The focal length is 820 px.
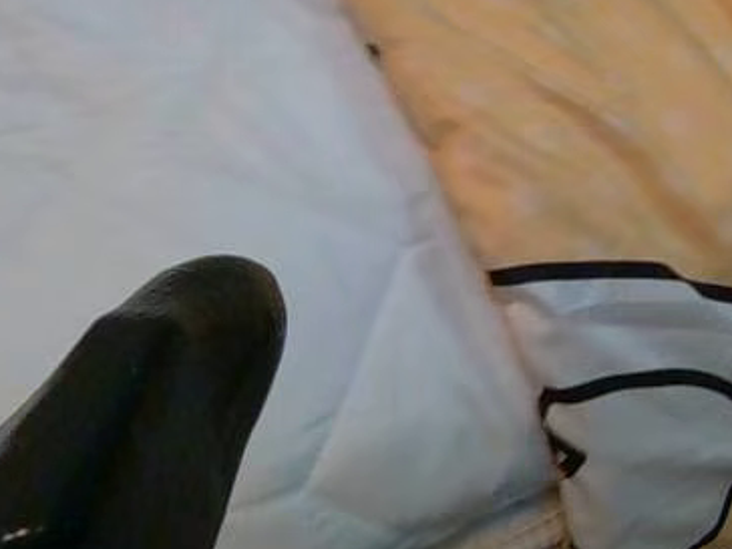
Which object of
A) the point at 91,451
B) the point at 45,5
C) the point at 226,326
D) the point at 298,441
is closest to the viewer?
the point at 91,451

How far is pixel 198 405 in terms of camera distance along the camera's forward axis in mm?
81

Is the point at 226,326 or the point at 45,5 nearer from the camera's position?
the point at 226,326

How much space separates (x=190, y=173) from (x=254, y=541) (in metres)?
0.130

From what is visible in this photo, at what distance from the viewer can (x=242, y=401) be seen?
95 millimetres

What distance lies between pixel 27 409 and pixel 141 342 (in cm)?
1.0

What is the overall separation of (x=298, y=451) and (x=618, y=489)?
124mm

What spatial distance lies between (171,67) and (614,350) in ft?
0.673

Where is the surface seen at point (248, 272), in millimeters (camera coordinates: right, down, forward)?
(-14, 0, 101)

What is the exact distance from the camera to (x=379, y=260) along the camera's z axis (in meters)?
0.299

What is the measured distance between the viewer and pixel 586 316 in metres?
0.296

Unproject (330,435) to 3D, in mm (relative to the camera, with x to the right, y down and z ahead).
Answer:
(-11, 54, 282)

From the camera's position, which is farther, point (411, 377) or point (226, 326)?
point (411, 377)

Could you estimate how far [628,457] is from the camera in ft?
1.000

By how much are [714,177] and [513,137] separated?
0.251 feet

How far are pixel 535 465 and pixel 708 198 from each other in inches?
4.67

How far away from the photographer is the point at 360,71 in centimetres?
33.2

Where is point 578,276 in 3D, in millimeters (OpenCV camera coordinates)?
(77, 1, 292)

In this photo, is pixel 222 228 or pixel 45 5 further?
pixel 45 5

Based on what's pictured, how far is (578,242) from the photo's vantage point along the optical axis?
0.954 ft

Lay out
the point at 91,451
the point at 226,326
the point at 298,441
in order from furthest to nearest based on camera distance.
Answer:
the point at 298,441 → the point at 226,326 → the point at 91,451

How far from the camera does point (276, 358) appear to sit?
108 millimetres

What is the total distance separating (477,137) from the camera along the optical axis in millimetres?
299
